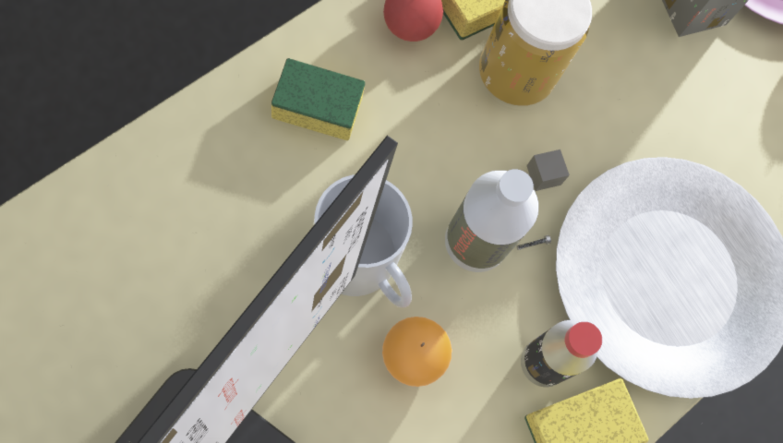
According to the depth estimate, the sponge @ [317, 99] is 94 centimetres from the camera.
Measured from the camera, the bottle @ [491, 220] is 83 centimetres away.
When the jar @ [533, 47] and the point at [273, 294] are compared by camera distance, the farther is the jar @ [533, 47].
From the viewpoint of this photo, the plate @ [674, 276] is 97 centimetres away.
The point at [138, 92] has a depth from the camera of 162 centimetres.
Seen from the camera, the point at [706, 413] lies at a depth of 178 centimetres.
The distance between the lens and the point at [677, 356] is 94 centimetres.
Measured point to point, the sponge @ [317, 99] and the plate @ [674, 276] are 42 centimetres apart.
